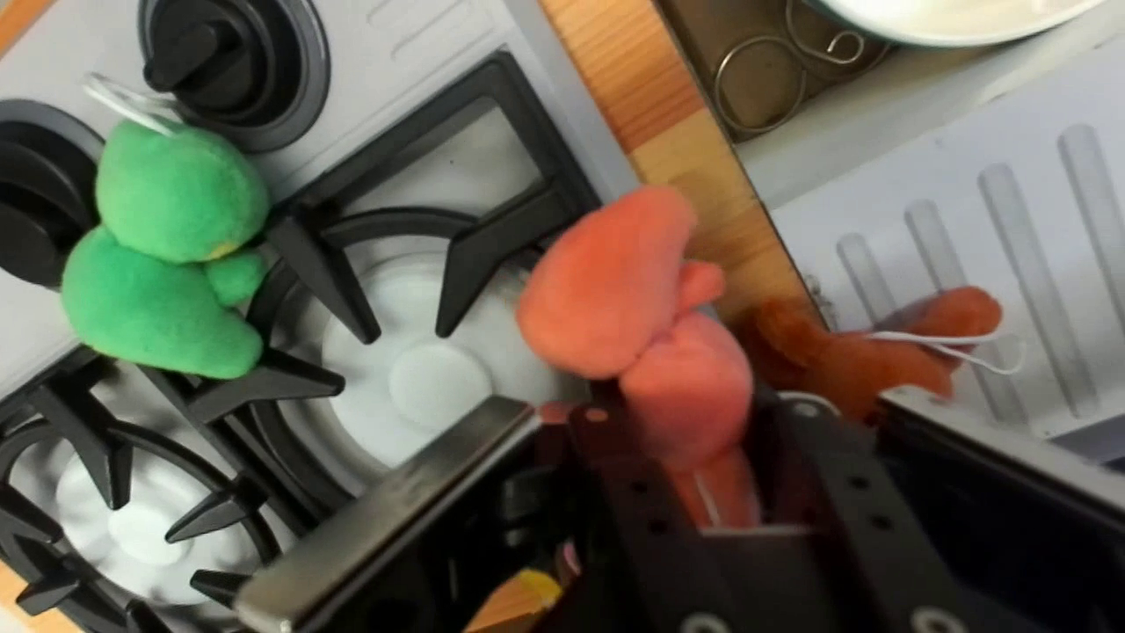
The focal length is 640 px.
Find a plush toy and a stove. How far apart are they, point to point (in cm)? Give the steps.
Plush toy: at (158, 278), depth ≈ 15.3 cm
Stove: at (404, 108), depth ≈ 16.4 cm
Offset across the image ≈ 7.1 cm
Depth offset = 16.4 - 15.3 = 1.1 cm
Total distance = sqrt(offset across the image^2 + depth offset^2) = sqrt(7.1^2 + 1.1^2) = 7.2 cm
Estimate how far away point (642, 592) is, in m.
0.07
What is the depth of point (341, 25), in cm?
15.8
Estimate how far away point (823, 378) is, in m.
0.17
